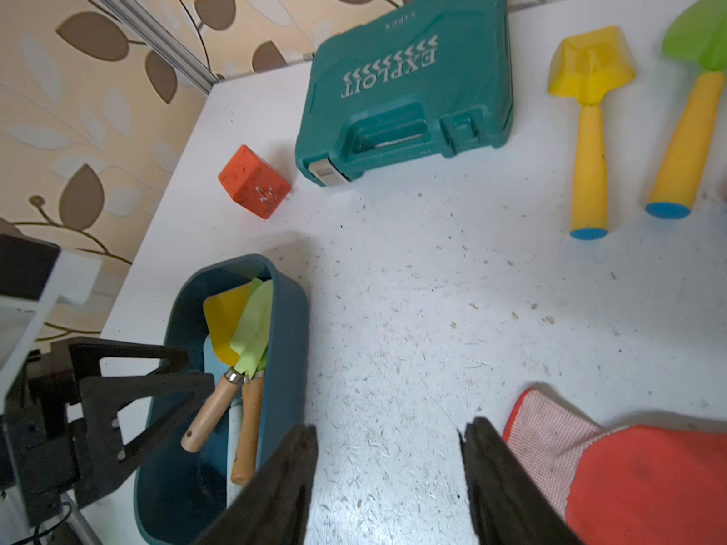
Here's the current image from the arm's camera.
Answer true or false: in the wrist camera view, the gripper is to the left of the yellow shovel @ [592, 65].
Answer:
True.
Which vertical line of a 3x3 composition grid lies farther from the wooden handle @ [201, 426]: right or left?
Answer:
Right.
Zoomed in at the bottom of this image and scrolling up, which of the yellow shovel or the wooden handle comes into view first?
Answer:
The wooden handle.
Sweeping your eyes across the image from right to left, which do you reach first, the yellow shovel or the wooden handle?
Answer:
The yellow shovel.
